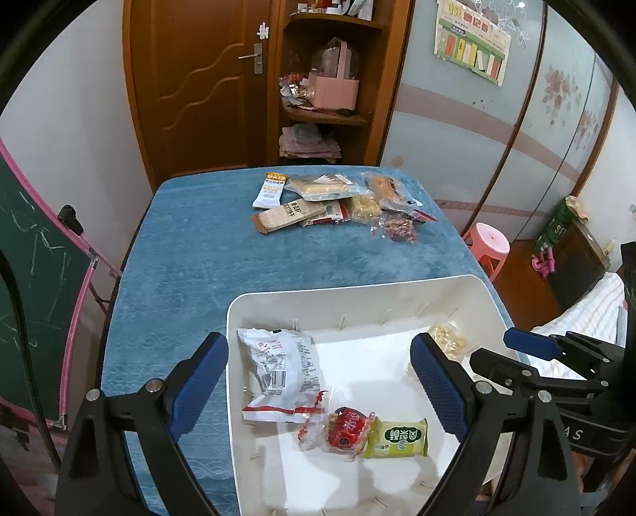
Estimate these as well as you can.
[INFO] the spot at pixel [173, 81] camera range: 34.8 inches
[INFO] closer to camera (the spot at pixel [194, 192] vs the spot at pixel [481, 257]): the spot at pixel [194, 192]
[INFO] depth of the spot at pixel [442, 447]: 8.3 inches
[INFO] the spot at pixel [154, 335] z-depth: 10.8 inches
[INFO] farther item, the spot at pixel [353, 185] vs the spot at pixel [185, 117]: the spot at pixel [185, 117]
